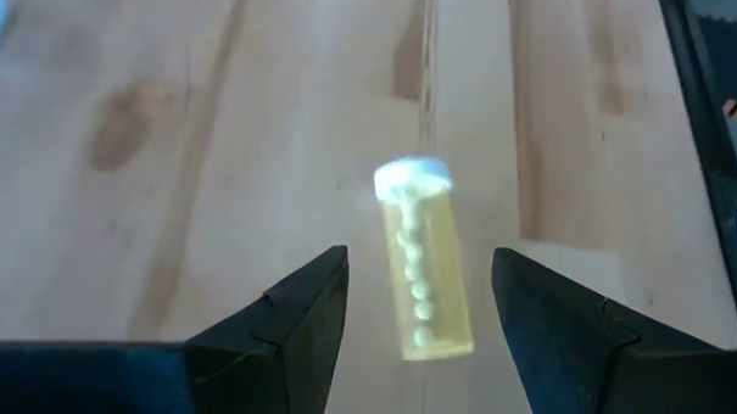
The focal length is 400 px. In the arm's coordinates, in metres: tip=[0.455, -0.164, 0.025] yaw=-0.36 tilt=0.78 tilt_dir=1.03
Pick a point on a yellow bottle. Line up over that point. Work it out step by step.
Yellow bottle: at (425, 266)
Going straight down, the gripper lands at: (404, 291)
Gap right in the image ≈ 0.008 m
Gap up in the image ≈ 0.008 m
Image right, in the arm's axes = (cos(yaw), sin(yaw)) = (cos(-0.36), sin(-0.36)) = (0.936, -0.352)
Image up, in the arm's axes = (-sin(yaw), cos(yaw)) = (0.352, 0.936)
Move = gap right * image right + gap up * image up = 0.008 * (0.936, -0.352) + 0.008 * (0.352, 0.936) = (0.010, 0.005) m
Target = tip + move = (0.455, -0.164) + (0.010, 0.005) = (0.465, -0.159) m
Length of the move = sqrt(0.010^2 + 0.005^2) = 0.011 m
Lined up before the move (within 0.02 m)? 0.011 < 0.02, so yes
